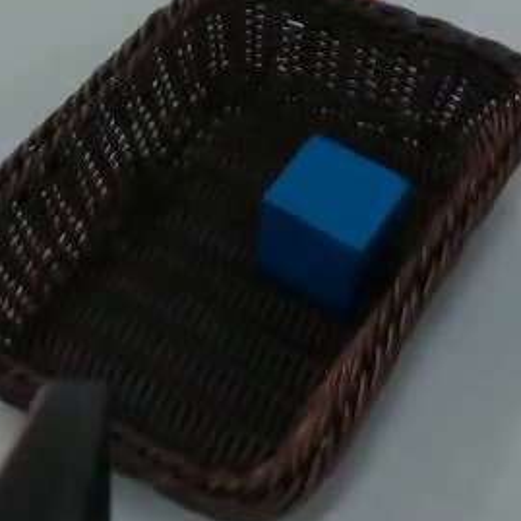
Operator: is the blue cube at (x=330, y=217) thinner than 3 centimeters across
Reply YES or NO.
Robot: NO.
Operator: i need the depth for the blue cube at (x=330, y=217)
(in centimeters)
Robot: 50.8 centimeters.
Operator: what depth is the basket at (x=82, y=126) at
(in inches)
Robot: 21.8 inches.
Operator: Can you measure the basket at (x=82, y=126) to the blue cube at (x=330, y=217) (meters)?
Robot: 0.124 meters.
